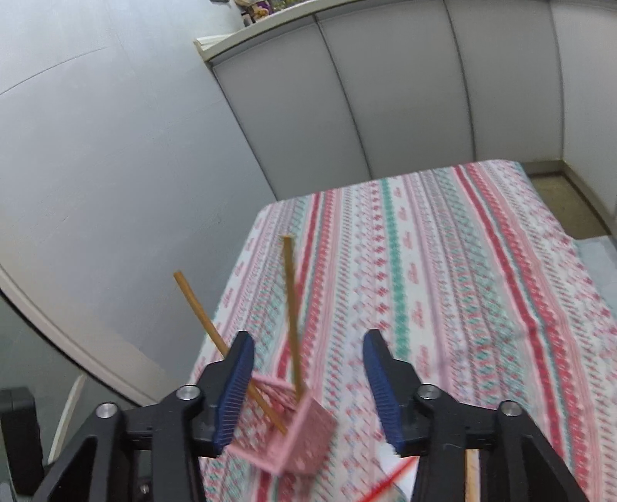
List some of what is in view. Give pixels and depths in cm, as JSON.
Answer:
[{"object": "holder", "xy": [291, 435], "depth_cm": 18.8}, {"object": "red spoon", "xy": [390, 481], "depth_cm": 20.8}]

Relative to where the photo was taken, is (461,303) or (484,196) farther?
(484,196)

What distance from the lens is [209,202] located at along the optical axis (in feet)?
2.500

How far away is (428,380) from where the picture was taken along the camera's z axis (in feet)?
0.887

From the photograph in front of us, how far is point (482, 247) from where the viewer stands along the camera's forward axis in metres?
0.367

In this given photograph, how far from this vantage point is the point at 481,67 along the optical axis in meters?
0.626

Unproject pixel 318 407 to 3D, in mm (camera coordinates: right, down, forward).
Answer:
(7, 127, 227)

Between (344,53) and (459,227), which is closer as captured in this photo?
(459,227)

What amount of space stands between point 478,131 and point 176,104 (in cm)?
94.9

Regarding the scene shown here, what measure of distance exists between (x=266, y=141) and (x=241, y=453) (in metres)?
0.979

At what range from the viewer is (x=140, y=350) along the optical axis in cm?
49.8

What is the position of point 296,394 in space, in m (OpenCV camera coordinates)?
(-0.011, 0.105, 0.208)

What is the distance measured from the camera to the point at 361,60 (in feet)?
2.330

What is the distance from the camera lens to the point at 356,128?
2.885 feet

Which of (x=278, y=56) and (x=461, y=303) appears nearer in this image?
(x=461, y=303)

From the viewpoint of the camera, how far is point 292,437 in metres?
0.186

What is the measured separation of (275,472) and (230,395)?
15.7 centimetres

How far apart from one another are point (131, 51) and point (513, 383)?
96.6 centimetres
